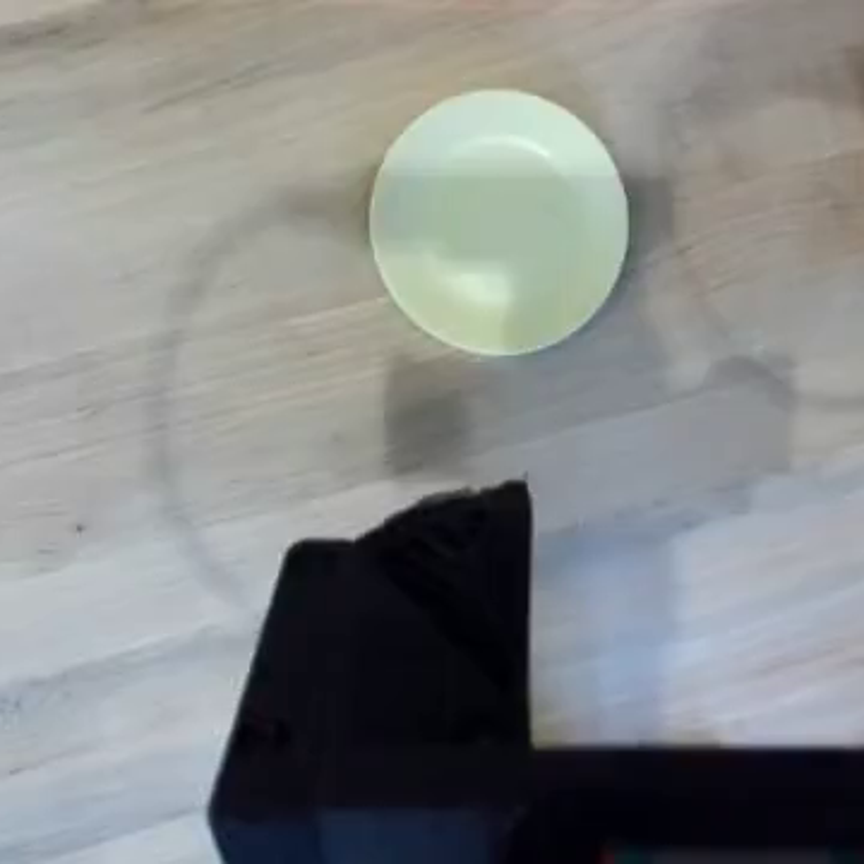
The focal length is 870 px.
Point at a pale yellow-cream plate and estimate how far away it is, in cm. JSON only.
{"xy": [498, 222], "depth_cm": 39.3}
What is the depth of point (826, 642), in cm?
44.8
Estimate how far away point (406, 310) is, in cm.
39.5
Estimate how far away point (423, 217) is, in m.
0.39
